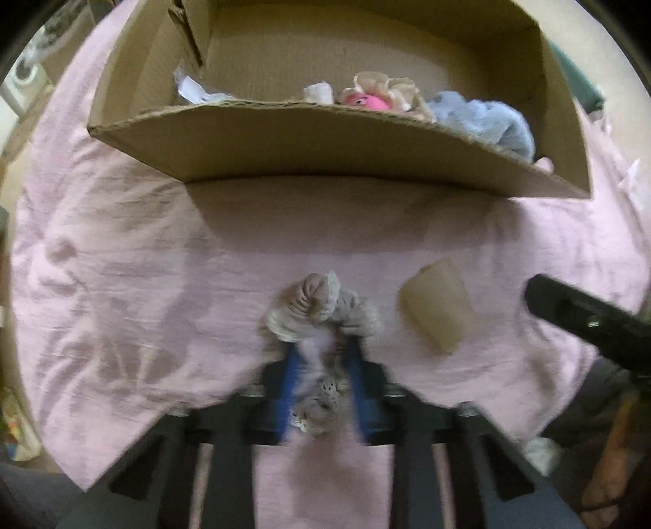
(1) Point (x=423, y=185) — depth? Answer in m. Roughly is fine. Digits only.
Solution: 0.15
(2) how far is it point (x=466, y=193) to point (x=481, y=262)
Answer in m. Roughly is fine. Digits only.
Solution: 0.05
(3) I need the actual distance from point (x=290, y=86) to point (x=325, y=479), not the on-screen one. Answer in m. Roughly is fine. Digits only.
Solution: 0.24
